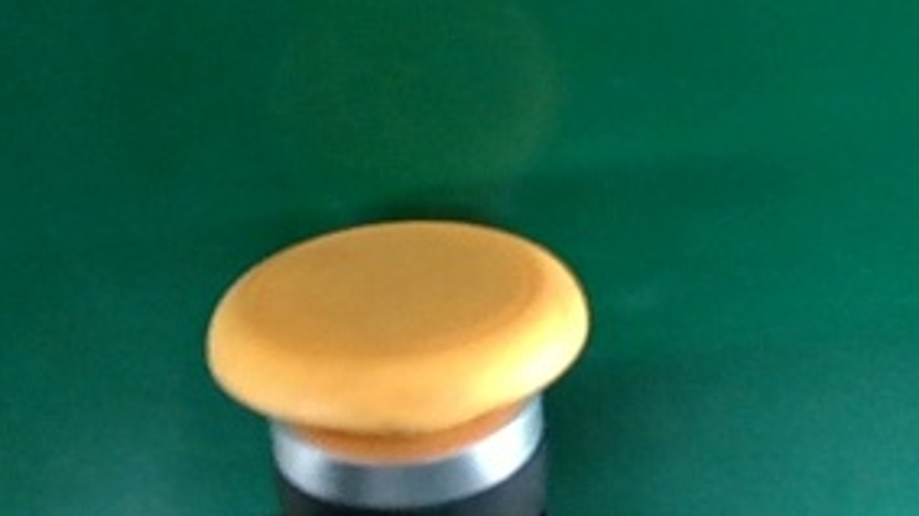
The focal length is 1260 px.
Prompt: Can you estimate how wide the yellow-orange button at 407,329 actually is (cm)?
Response: 4.0 centimetres

Prompt: Could you estimate how far the yellow-orange button at 407,329 is from the camera (cm)?
Response: 13.3 centimetres

